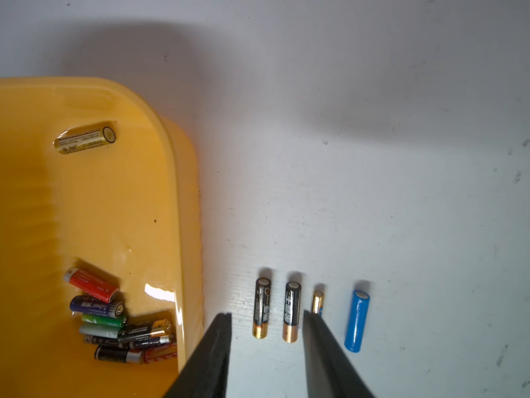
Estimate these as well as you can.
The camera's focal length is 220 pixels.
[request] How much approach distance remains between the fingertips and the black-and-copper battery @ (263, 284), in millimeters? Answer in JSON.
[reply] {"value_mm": 80}
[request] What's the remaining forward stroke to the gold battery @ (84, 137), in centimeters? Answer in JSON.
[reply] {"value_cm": 12.3}
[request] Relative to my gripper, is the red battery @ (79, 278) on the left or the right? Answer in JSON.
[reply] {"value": "left"}
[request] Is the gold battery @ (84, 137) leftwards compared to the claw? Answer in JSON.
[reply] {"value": true}
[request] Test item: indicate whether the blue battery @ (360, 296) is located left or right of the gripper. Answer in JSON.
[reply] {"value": "right"}
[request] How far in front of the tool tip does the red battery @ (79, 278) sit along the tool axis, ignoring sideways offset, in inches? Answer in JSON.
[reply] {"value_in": 3.5}
